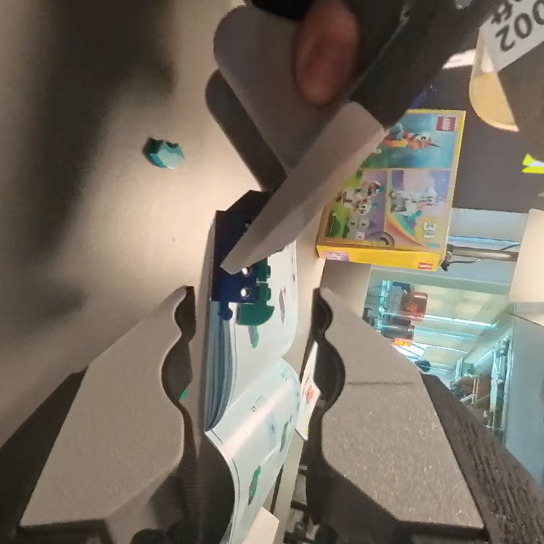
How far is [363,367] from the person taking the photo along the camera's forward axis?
0.309 ft

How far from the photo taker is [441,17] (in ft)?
0.40

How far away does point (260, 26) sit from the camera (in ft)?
0.43

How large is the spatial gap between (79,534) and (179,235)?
0.14 metres

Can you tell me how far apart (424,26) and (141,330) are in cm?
11.5

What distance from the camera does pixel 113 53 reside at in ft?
0.44

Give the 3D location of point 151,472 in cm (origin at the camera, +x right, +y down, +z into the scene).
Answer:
(-2.1, 3.6, 6.5)

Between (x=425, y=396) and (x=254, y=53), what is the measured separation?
4.38 inches

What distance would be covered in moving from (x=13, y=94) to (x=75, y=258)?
0.145ft

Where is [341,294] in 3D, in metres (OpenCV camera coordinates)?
(0.113, 0.044, 0.660)

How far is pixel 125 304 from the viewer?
0.483 feet

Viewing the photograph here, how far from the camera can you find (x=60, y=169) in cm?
11.4

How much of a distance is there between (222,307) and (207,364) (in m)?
0.10

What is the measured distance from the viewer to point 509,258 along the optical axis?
32.06 inches

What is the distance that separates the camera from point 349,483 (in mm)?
65

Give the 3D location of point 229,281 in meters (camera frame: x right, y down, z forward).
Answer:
(-0.015, 0.005, 0.140)

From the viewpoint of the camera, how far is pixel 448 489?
64 mm
